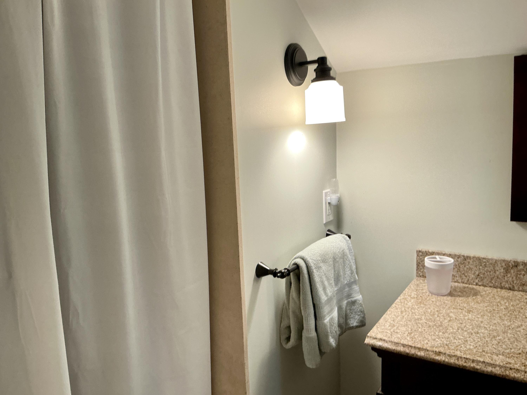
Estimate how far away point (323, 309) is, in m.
1.306
